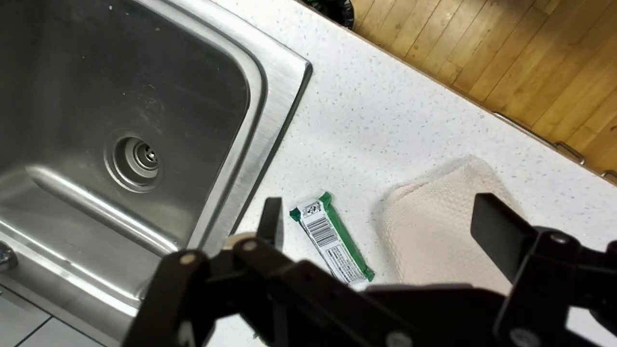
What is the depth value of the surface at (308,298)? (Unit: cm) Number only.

8.5

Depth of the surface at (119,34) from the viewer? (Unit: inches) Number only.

15.8

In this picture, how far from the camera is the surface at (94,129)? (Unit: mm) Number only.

464

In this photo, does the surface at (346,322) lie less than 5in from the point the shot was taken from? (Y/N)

Y

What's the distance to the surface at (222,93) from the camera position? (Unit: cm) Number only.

39.3

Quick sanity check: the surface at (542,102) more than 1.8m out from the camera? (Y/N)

N

